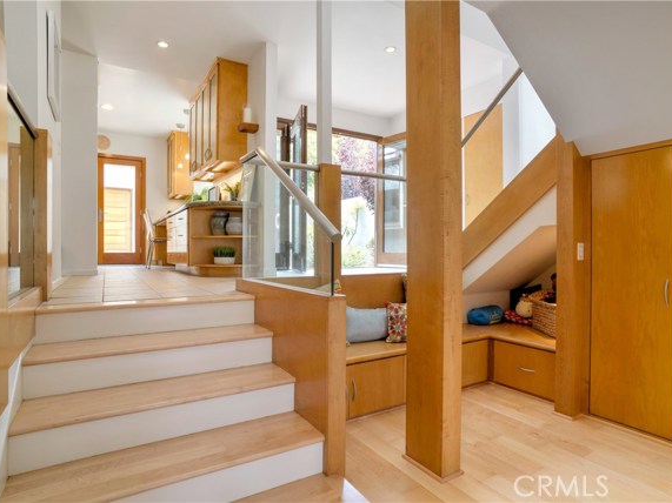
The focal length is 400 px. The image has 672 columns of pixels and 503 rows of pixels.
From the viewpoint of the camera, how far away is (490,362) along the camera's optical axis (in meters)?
3.54

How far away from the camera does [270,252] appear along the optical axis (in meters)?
2.71

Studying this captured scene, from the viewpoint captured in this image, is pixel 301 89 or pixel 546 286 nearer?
pixel 546 286

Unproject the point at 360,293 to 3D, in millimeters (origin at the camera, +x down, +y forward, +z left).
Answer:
(378, 3601, -226)

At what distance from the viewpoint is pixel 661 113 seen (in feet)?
7.24

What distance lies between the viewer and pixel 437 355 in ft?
6.42

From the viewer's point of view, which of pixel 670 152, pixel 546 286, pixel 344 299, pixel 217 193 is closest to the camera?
pixel 344 299

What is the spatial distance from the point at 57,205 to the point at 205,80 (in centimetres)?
268

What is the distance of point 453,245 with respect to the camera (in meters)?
1.95

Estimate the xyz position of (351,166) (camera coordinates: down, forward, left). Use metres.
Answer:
(-1.49, 6.93, -0.27)

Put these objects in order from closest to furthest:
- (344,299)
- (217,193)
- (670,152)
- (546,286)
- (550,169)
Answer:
(344,299) < (670,152) < (550,169) < (546,286) < (217,193)

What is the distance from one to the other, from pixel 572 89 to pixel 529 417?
2178mm

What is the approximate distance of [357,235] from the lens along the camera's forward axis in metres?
4.34

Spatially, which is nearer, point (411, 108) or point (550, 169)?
point (411, 108)

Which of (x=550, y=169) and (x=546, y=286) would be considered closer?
(x=550, y=169)

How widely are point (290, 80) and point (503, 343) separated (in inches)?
174

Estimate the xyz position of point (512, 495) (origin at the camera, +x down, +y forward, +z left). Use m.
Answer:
(1.14, 1.85, -0.83)

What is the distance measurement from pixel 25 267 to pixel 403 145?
470cm

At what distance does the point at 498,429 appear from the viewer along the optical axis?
256 cm

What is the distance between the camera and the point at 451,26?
6.35 feet

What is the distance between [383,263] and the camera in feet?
14.0

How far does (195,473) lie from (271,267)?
4.37 ft

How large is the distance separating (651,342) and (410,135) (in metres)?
1.97
